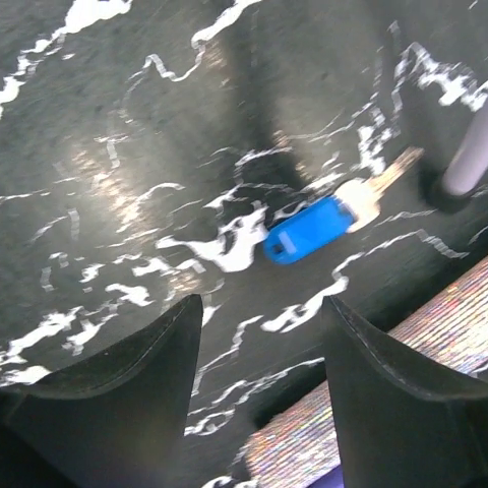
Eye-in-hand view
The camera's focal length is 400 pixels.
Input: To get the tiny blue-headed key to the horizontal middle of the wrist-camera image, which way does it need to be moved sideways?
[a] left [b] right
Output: a
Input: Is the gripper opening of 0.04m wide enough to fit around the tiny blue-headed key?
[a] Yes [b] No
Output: a
